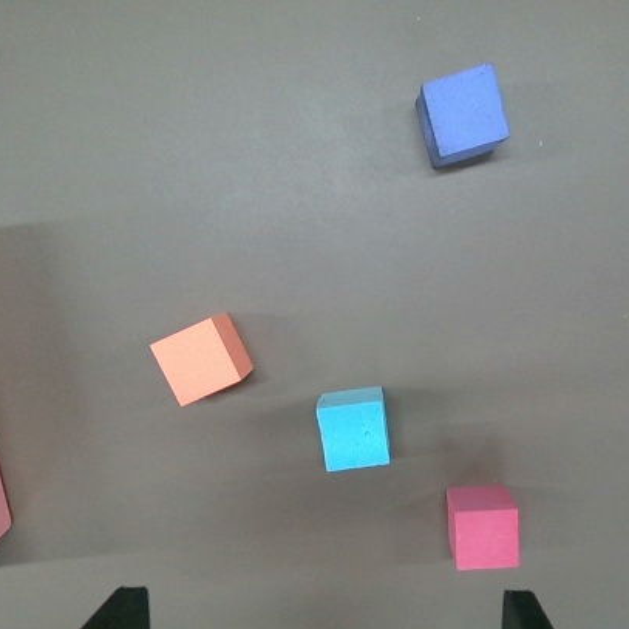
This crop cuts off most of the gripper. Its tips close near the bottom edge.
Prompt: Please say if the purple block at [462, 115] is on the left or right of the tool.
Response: right

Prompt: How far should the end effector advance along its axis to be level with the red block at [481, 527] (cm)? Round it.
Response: 38 cm

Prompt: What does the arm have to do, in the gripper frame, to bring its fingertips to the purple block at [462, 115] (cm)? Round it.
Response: right 9 cm, up 24 cm, forward 34 cm

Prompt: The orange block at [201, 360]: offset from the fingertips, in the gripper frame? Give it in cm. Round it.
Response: left 13 cm, up 5 cm, forward 36 cm

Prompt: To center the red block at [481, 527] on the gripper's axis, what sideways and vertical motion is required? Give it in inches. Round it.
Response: right 5 in, down 4 in

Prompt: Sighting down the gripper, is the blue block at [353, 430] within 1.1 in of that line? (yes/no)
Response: yes

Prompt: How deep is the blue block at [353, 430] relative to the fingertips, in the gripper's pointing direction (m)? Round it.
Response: 0.36 m

